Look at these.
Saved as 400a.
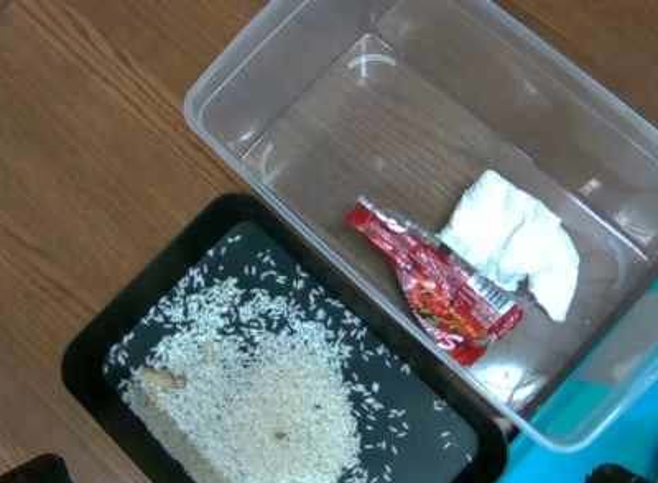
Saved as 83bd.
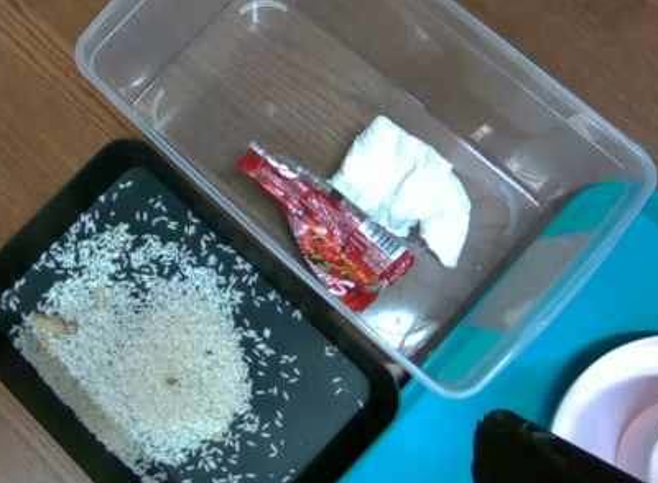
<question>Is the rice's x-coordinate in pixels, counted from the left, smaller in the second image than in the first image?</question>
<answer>yes</answer>
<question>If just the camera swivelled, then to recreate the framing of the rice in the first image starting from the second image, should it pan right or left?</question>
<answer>left</answer>
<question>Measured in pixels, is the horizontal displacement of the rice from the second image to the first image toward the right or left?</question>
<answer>right</answer>
